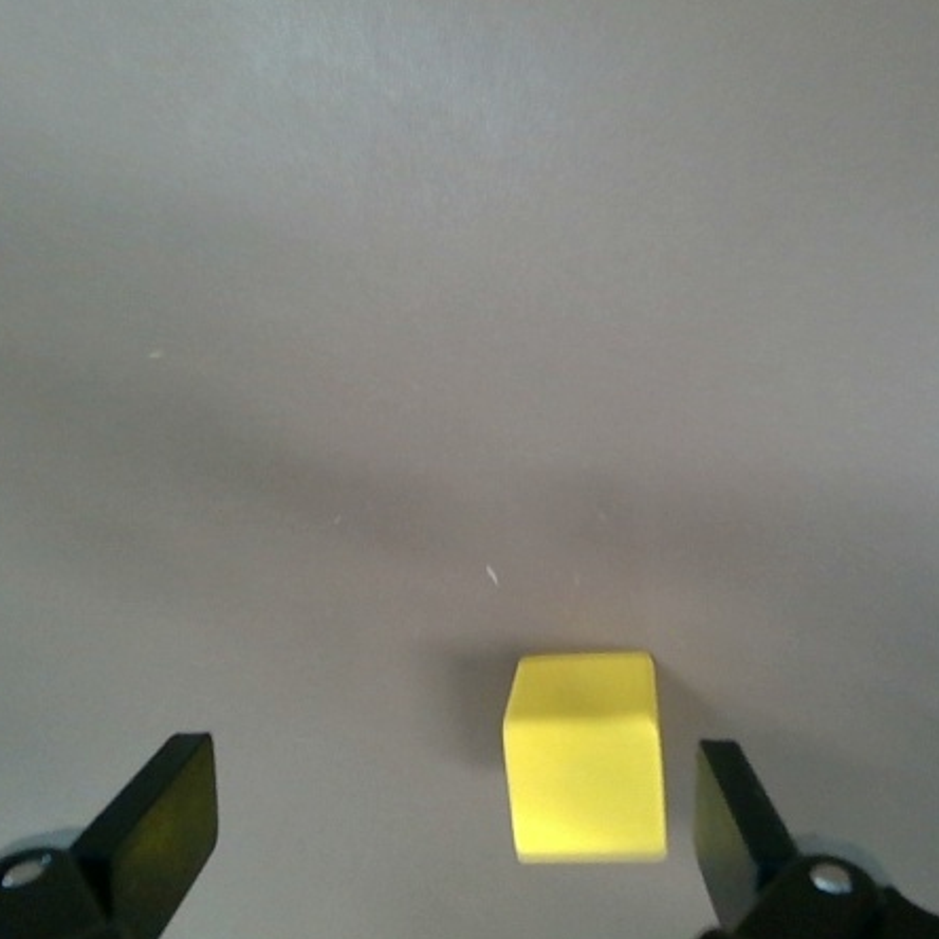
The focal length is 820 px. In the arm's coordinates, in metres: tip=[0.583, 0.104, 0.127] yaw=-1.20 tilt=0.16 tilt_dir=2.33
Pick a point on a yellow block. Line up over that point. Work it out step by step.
Yellow block: pixel (580, 724)
Going straight down, the gripper lands at: (539, 561)
Error right in the picture ~ 0.017 m
Error up in the picture ~ -0.038 m
Picture right, in the arm's axes = (cos(yaw), sin(yaw)) = (cos(-1.20), sin(-1.20)) = (0.362, -0.932)
Picture up, in the arm's axes = (-sin(yaw), cos(yaw)) = (0.932, 0.362)
Move = error right * picture right + error up * picture up = 0.017 * (0.362, -0.932) + (-0.038) * (0.932, 0.362) = (-0.029, -0.030) m
New position = tip + move = (0.583, 0.104) + (-0.029, -0.030) = (0.554, 0.074) m
Length of the move = sqrt((-0.029)**2 + (-0.030)**2) = 0.042 m
Lined up before moving (within 0.02 m)? 0.042 >= 0.02, so no
